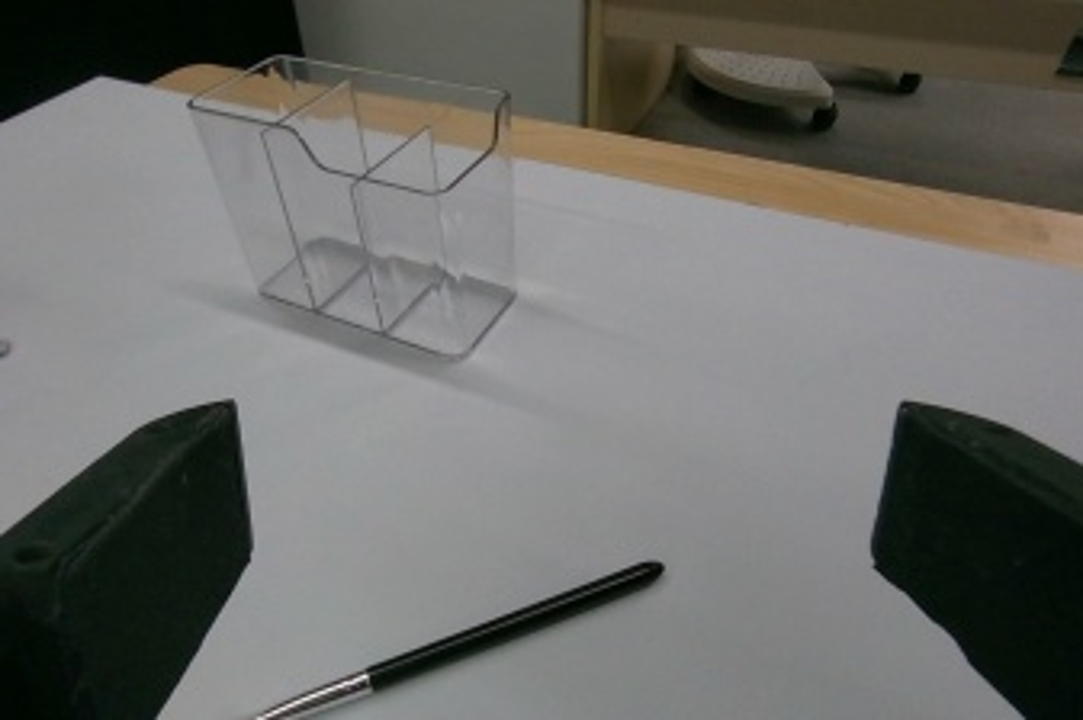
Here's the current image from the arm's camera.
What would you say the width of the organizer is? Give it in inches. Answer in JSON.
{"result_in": 5.3}
